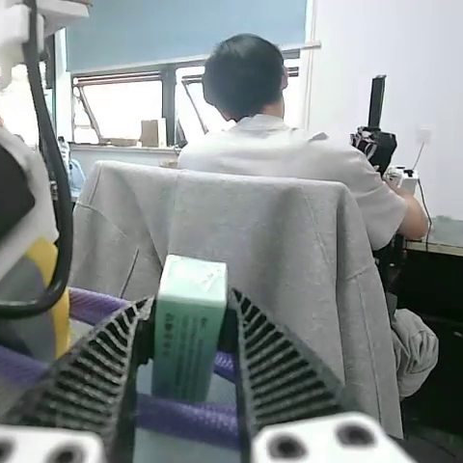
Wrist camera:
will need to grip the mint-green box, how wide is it Probably around 19 mm.
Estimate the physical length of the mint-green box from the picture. close to 45 mm
